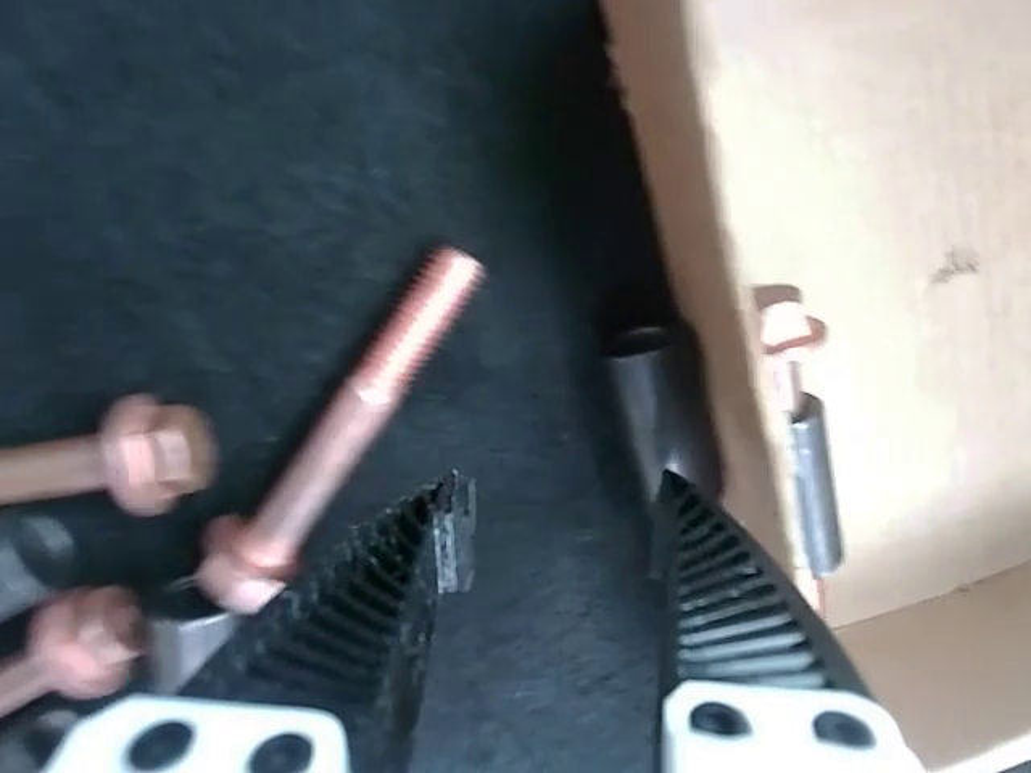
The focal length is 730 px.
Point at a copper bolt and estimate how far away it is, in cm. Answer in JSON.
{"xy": [252, 556], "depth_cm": 14.0}
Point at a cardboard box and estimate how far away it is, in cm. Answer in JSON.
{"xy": [835, 148], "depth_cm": 14.2}
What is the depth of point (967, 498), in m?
0.170
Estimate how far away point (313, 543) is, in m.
0.151
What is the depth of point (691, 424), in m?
0.146
